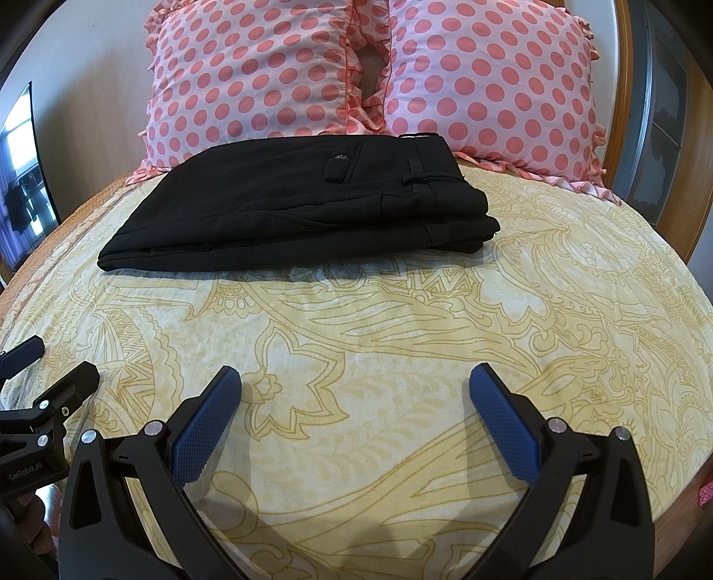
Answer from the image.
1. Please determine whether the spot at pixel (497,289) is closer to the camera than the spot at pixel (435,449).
No
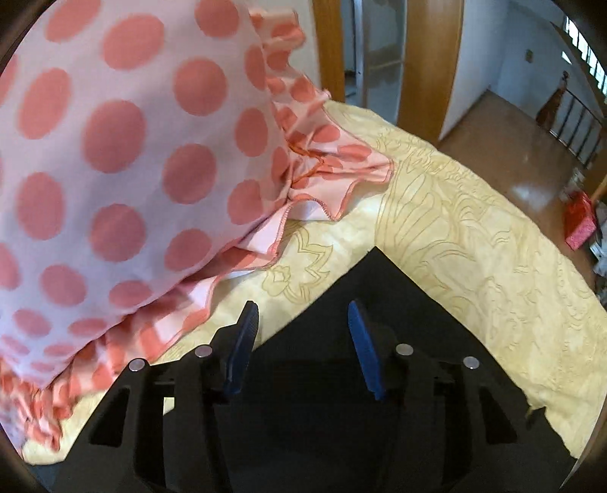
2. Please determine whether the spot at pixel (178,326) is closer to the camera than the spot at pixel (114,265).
No
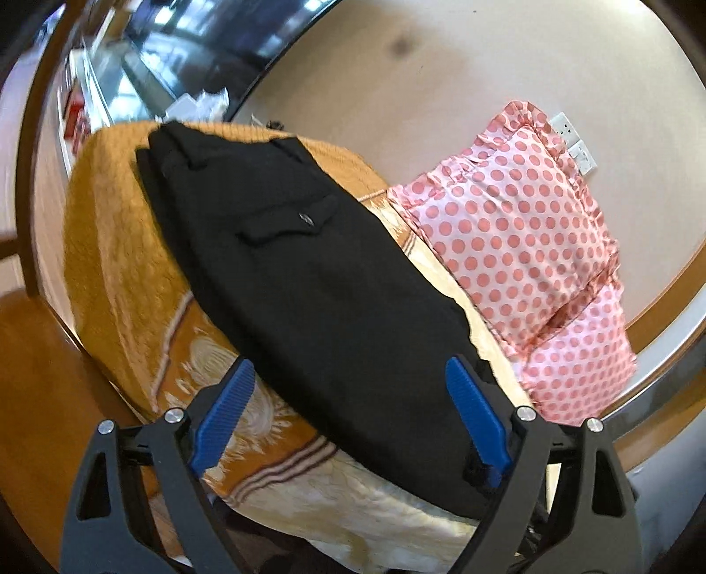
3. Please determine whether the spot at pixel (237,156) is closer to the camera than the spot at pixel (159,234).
No
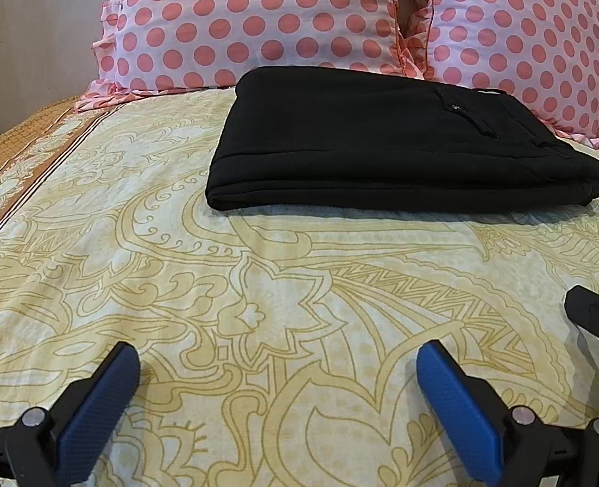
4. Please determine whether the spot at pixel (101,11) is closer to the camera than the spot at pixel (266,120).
No
